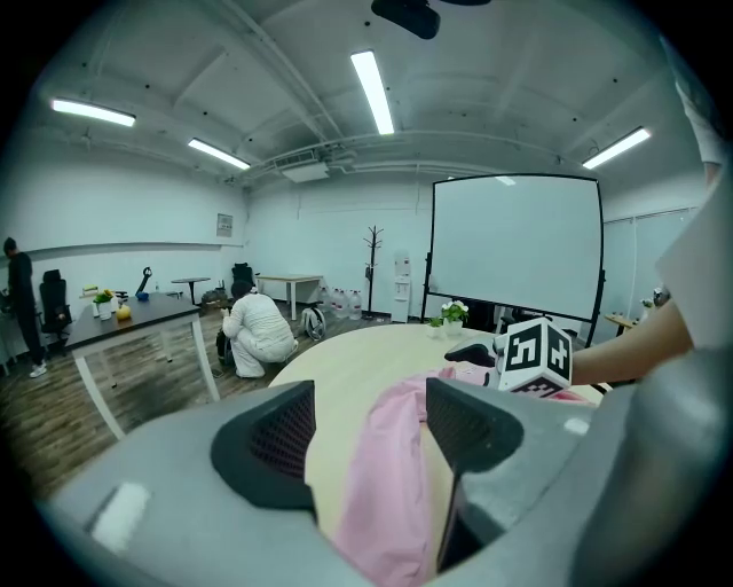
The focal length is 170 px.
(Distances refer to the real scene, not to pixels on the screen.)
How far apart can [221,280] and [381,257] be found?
395.0 centimetres

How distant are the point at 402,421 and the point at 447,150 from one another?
13.079ft

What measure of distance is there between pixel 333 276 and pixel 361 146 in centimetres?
255.3

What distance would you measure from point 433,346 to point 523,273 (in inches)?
33.85

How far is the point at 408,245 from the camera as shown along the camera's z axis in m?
3.046

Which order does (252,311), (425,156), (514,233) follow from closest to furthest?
1. (514,233)
2. (252,311)
3. (425,156)

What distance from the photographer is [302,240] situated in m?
3.610

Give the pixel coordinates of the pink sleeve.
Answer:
[389,482]

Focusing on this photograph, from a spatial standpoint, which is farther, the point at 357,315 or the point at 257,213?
the point at 257,213

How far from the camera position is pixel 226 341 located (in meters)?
1.366

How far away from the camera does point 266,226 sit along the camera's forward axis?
12.597 ft

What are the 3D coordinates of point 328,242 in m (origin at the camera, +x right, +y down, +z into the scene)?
(-0.847, -1.117, 3.458)

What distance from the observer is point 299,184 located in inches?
137.07

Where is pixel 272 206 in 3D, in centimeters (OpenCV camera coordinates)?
(-243.0, -224.3, 373.3)

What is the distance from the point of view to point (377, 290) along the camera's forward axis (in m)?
3.296

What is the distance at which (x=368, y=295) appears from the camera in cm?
334.2

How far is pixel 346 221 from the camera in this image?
330.5 cm

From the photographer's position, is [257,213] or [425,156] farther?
[257,213]
